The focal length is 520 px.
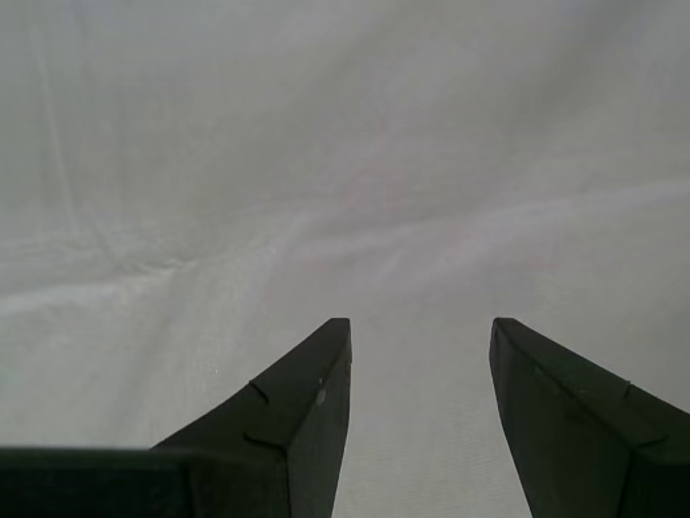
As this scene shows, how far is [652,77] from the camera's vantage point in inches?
9.83

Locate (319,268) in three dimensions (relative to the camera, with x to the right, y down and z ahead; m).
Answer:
(-0.012, 0.004, 0.252)

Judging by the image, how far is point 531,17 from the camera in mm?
257

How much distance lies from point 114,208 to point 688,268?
28.1cm

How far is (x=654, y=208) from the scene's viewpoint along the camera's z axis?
0.800 ft

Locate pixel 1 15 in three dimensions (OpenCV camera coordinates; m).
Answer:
(-0.179, -0.127, 0.277)

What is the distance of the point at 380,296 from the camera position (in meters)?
0.248

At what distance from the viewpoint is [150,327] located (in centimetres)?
25.5

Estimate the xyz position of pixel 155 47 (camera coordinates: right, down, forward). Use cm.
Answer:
(-9.7, -10.9, 27.0)

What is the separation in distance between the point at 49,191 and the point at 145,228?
53mm

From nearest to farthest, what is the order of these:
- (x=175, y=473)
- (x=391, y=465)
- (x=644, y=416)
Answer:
(x=175, y=473), (x=644, y=416), (x=391, y=465)

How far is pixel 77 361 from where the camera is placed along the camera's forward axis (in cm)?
25.7

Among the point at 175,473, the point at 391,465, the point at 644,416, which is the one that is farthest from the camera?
the point at 391,465

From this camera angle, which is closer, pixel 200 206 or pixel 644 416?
pixel 644 416

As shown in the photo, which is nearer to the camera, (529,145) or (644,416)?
(644,416)

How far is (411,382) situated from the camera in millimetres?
243

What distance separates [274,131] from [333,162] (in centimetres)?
3.3

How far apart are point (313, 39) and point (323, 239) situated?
0.338ft

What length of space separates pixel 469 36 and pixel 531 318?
0.473 ft

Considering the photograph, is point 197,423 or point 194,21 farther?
point 194,21

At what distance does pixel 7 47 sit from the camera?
0.903 ft

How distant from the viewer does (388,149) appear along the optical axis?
0.838 feet

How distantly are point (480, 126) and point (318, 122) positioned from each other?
0.263ft
